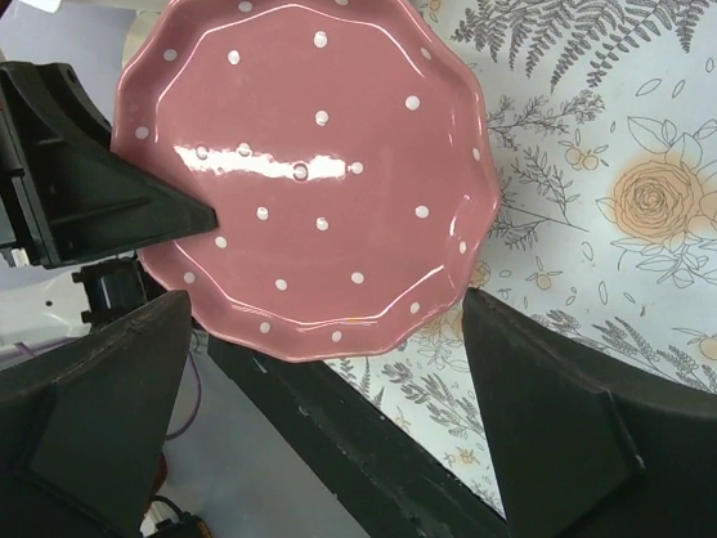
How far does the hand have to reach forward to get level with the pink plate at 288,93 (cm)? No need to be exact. 13 centimeters along the approach axis.
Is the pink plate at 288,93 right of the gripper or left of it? Left!
